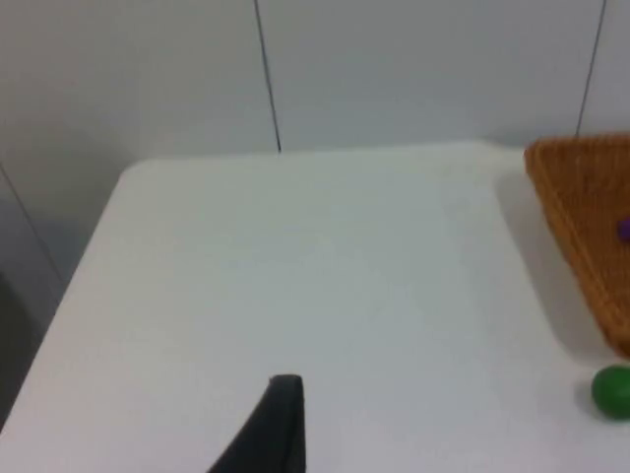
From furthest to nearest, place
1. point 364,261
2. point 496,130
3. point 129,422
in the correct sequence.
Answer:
point 496,130 → point 364,261 → point 129,422

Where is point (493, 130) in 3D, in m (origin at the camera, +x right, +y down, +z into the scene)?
(0.232, -0.155, 0.805)

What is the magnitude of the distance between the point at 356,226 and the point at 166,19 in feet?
1.060

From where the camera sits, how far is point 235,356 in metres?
0.543

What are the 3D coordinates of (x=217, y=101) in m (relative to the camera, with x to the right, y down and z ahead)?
(-0.129, -0.186, 0.770)

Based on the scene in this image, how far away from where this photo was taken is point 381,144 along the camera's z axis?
816 millimetres

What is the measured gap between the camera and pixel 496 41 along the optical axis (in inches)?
28.47

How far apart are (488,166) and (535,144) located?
0.068 m

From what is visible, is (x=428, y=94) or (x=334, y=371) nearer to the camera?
(x=334, y=371)

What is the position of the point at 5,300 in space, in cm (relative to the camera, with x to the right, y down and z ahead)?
(-53.3, 9.0, 103.7)

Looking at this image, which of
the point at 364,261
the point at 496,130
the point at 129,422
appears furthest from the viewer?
the point at 496,130

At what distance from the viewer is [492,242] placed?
0.632 meters

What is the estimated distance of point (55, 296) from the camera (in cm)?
102.7

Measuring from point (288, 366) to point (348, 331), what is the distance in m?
0.065

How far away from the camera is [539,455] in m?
0.454

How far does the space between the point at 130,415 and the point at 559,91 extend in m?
0.628

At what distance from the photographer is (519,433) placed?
1.540 feet

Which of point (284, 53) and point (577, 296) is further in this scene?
point (284, 53)

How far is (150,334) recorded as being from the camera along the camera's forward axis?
1.868 feet

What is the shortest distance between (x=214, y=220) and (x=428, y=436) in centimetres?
35.2

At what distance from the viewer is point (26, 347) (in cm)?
112.1

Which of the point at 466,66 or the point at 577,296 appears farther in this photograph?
the point at 466,66

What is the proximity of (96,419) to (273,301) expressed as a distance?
187 mm
